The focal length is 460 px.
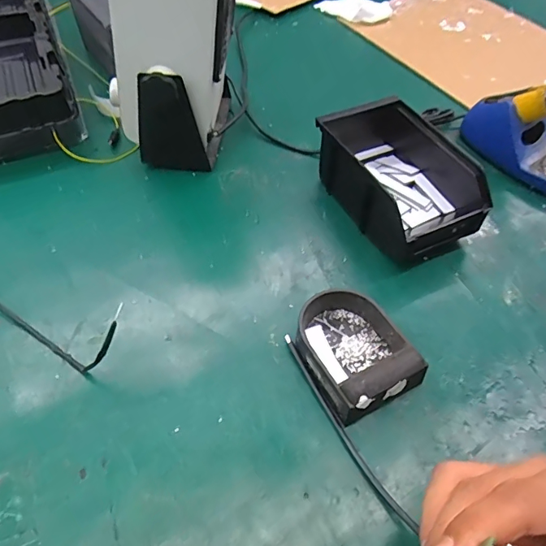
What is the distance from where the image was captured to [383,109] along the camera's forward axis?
0.511 meters

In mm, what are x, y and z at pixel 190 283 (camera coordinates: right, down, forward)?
(-78, 10, 439)

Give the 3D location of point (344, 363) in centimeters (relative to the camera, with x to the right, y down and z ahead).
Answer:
(6.0, 7.5, 38.4)

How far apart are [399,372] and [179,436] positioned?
0.173 m

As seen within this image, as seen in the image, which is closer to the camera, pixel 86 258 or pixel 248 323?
pixel 248 323

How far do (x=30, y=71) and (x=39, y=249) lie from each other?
11.33 inches

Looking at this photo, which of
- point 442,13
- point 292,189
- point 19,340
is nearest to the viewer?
point 19,340

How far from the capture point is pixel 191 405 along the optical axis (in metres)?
0.365

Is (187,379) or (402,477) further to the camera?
(187,379)

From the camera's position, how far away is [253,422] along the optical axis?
0.357m

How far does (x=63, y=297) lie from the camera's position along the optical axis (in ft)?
1.412

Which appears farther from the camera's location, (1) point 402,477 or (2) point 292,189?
(2) point 292,189

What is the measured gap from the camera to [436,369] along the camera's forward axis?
38.5 cm

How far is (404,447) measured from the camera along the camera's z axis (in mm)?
347

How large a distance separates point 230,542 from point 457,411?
0.644 feet

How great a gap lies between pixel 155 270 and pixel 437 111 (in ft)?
1.328

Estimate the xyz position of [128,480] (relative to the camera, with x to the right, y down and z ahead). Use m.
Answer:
(-0.103, 0.148, 0.329)

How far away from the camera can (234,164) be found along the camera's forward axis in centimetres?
54.7

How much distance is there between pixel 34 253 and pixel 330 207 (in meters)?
0.306

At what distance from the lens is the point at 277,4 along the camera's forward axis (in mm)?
755

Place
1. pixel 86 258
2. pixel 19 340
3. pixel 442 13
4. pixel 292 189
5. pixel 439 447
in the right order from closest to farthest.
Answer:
pixel 439 447 < pixel 19 340 < pixel 86 258 < pixel 292 189 < pixel 442 13

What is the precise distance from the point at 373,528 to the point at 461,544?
0.135 meters

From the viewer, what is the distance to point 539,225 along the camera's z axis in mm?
490
